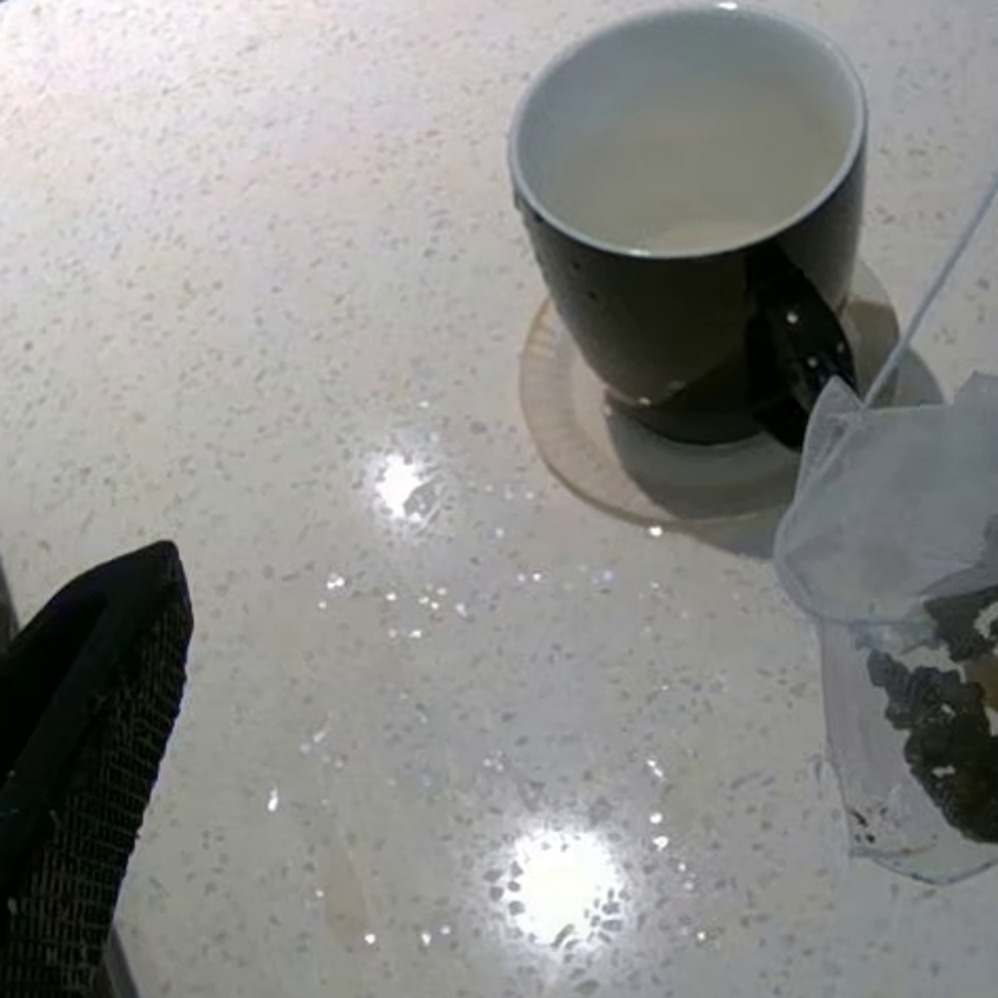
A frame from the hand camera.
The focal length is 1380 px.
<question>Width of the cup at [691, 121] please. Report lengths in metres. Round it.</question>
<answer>0.08</answer>
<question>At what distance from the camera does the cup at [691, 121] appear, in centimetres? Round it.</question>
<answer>37</answer>
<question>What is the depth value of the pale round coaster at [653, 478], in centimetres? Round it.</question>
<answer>41</answer>
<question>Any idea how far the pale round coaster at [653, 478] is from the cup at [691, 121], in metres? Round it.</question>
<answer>0.10</answer>
